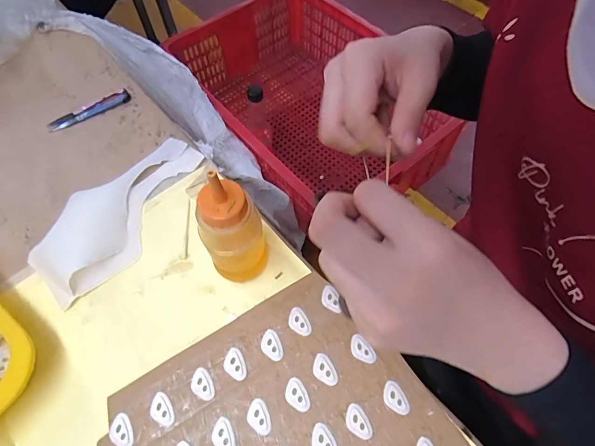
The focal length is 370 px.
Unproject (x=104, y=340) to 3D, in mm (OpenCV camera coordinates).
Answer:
(-166, 101, 322)

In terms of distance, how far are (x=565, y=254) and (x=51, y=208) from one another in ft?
1.482

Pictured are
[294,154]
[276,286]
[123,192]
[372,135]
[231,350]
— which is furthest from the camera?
[294,154]

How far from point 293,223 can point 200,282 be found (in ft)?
1.339

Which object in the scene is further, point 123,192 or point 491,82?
point 123,192

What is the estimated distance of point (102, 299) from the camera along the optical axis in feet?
1.111

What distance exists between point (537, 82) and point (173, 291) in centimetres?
33.2

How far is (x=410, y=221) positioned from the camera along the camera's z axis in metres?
0.173

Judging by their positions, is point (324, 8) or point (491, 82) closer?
point (491, 82)

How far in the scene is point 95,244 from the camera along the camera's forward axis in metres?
0.356

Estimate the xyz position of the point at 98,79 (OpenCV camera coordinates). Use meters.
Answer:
(-0.256, -0.185, 0.480)

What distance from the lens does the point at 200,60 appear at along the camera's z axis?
2.968 feet

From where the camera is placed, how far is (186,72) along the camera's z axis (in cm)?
62.5

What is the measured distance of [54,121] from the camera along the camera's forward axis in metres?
0.443

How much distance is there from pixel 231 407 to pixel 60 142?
352 millimetres

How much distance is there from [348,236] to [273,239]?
0.632ft

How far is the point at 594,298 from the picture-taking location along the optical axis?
0.756 feet

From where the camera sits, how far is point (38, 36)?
50.7cm

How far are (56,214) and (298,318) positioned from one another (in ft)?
0.882

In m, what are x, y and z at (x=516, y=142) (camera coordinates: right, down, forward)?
(0.161, -0.059, 0.274)

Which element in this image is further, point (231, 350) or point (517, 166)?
point (231, 350)

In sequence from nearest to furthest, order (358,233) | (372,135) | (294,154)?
(358,233) → (372,135) → (294,154)

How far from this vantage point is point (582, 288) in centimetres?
23.8
